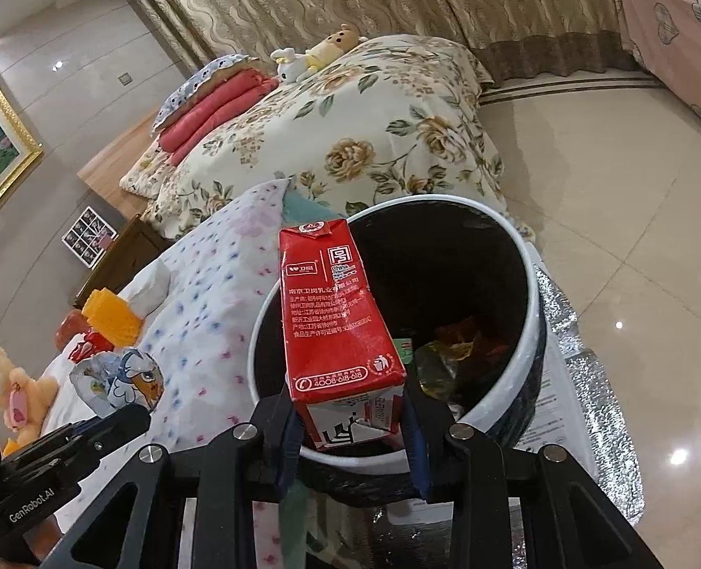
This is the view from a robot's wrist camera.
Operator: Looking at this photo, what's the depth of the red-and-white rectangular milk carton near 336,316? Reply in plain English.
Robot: Relative to the camera, the red-and-white rectangular milk carton near 336,316 sits at a depth of 0.101m.
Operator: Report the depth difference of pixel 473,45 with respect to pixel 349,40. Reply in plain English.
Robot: Relative to the camera, pixel 473,45 is deeper than pixel 349,40 by 0.256m.
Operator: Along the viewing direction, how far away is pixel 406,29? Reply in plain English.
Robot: Pixel 406,29 sits 1.349m from the camera.
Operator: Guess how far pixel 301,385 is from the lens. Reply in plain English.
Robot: The camera is separated from pixel 301,385 by 0.084m.
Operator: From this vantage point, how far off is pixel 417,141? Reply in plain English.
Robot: From where the picture was taken, pixel 417,141 is about 0.704m away.
